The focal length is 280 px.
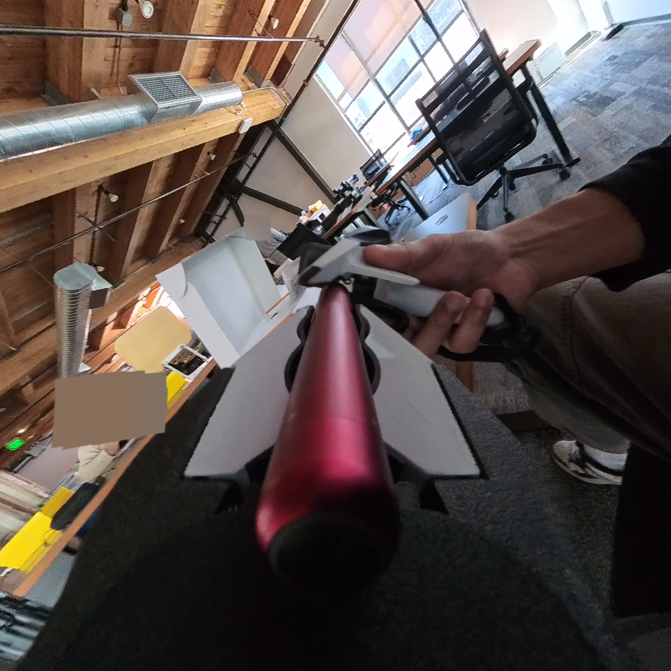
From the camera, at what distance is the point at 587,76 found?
2.90 m

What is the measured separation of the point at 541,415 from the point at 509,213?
1.82 m

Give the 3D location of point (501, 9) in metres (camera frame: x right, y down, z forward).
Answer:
(2.410, -4.721, 4.083)

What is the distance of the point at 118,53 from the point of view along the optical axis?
114.17 inches

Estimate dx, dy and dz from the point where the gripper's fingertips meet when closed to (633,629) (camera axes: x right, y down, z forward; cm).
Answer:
(25.1, 26.2, 8.5)

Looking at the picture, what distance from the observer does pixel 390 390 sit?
3.31 inches

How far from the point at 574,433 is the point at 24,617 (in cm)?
85.7

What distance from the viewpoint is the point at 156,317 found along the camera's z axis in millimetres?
1438

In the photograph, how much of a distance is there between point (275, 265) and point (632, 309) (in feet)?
12.73

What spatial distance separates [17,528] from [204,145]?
6298mm

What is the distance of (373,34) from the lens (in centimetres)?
472.0

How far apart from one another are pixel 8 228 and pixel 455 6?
6893 mm

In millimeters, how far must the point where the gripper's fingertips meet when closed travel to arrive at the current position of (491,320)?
135

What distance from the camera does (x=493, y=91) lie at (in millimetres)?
1673

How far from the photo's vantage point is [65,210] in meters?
3.75

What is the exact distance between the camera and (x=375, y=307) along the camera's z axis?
22.0 cm

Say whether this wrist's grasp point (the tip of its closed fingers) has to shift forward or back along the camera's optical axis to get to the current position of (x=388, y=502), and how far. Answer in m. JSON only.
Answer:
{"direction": "back", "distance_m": 0.104}

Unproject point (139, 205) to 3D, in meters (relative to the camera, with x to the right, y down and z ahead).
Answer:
(-3.099, -2.063, 4.462)

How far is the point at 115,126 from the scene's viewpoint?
2.65m

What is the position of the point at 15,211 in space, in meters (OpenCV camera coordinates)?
(-3.859, -1.492, 3.399)

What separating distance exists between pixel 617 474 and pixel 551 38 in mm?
6293

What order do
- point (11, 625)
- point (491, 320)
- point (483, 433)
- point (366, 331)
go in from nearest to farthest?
point (483, 433) < point (366, 331) < point (491, 320) < point (11, 625)

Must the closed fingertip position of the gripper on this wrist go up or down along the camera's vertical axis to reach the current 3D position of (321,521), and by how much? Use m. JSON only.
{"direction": "down", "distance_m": 0.044}

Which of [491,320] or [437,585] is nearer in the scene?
[437,585]

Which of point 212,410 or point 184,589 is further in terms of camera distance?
point 212,410

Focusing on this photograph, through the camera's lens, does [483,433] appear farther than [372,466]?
Yes

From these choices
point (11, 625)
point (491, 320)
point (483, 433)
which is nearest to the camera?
point (483, 433)
